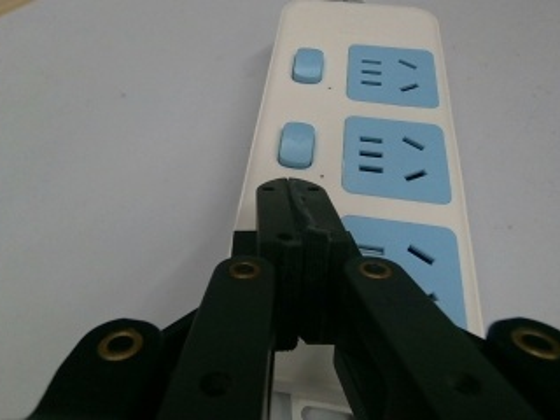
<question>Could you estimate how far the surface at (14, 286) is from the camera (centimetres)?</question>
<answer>13.2 centimetres</answer>
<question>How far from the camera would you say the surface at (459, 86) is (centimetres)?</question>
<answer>19.5 centimetres</answer>
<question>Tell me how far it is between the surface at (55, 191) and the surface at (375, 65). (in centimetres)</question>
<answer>14.2 centimetres</answer>
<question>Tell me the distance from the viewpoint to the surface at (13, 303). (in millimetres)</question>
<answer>129 millimetres</answer>
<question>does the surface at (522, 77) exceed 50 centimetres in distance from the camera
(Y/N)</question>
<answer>N</answer>
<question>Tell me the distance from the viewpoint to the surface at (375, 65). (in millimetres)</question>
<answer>156 millimetres</answer>
